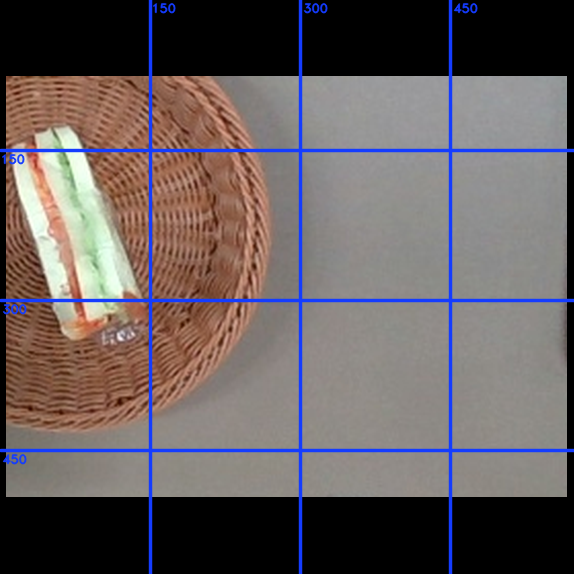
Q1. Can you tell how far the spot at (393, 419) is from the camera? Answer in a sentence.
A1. Seen from the camera, the spot at (393, 419) lies at a depth of 635 mm.

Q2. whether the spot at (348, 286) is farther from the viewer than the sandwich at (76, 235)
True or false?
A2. True

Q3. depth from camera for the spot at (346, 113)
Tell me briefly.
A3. The spot at (346, 113) is at a depth of 573 mm.

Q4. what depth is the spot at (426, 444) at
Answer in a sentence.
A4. The spot at (426, 444) appears at a camera distance of 642 mm.

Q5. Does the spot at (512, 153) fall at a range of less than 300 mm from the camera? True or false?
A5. False

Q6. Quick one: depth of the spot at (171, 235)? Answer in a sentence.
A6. The distance from the camera to the spot at (171, 235) comes out to 570 mm.

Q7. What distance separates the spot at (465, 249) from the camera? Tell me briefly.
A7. The spot at (465, 249) sits 605 mm from the camera.

